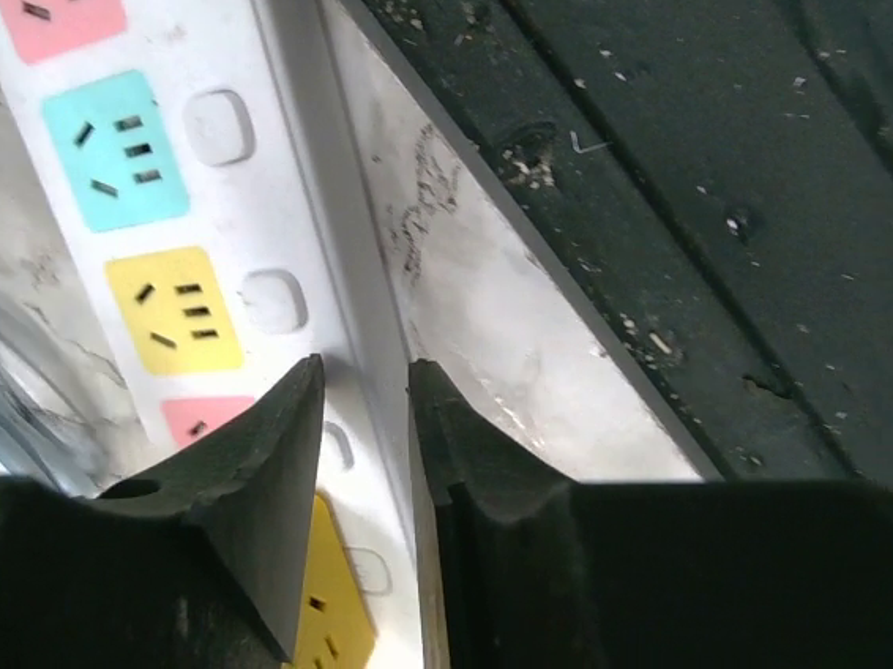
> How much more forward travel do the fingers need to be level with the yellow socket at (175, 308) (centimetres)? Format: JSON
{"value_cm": 1.9}
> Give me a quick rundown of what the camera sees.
A white power strip with pink, turquoise and yellow outlet panels lies diagonally on a pale, marked surface. Dark, dirty boards with grooves fill the upper right, and black gripper fingers come in from the bottom. Something clear and shiny is partly visible at the left edge.
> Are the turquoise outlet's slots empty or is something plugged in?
Empty, nothing plugged in
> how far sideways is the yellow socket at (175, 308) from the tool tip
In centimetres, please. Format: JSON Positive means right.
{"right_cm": -5.1}
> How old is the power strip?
Can't tell the power strip's age from the photo.
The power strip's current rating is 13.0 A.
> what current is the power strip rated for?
13.0 A
